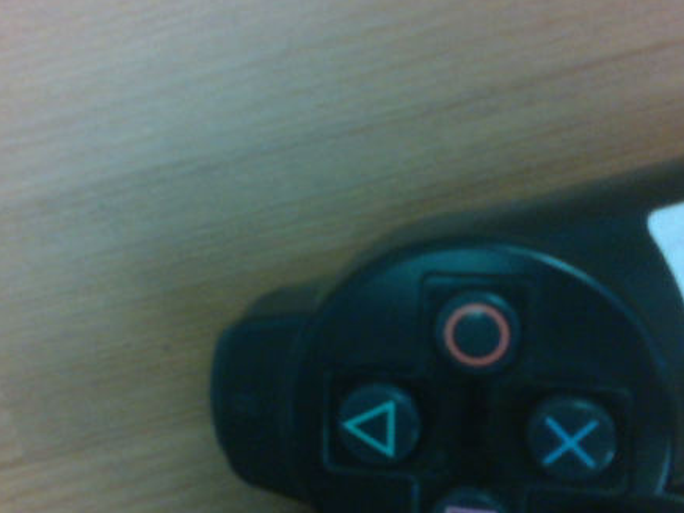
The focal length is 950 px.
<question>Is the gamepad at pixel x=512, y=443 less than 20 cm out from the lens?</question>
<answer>yes</answer>
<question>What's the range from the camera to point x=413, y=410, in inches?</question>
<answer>4.3</answer>
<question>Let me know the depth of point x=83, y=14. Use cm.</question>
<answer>14.0</answer>
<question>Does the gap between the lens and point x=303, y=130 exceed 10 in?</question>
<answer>no</answer>
